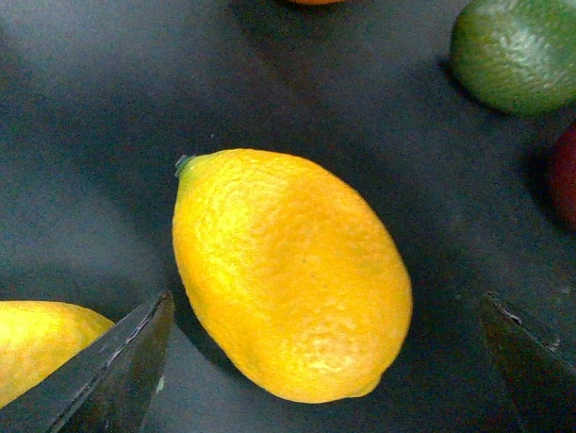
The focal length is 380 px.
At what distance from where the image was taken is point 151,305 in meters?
0.093

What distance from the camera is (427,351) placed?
157 mm

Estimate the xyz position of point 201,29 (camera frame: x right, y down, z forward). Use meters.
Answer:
(-0.038, -0.082, 0.166)

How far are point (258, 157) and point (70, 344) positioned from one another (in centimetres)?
6.8

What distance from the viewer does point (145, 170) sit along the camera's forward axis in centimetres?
14.6

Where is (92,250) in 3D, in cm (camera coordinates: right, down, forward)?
(-7.0, 1.2, 13.4)

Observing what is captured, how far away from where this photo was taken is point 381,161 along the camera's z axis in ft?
0.570

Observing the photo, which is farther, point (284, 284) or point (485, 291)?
point (485, 291)

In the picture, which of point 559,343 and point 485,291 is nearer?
point 559,343

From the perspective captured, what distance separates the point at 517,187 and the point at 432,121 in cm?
5.6

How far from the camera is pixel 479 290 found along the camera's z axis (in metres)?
0.171

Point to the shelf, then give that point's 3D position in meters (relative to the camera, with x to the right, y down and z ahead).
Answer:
(86, 86), at (-0.080, -0.051, 0.149)

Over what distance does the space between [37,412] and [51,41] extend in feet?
0.475

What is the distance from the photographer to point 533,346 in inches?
3.09

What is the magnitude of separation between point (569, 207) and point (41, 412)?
0.214m

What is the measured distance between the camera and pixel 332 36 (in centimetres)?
18.3

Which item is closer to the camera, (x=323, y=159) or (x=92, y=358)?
(x=92, y=358)

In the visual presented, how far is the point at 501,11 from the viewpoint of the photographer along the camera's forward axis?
16.6 cm
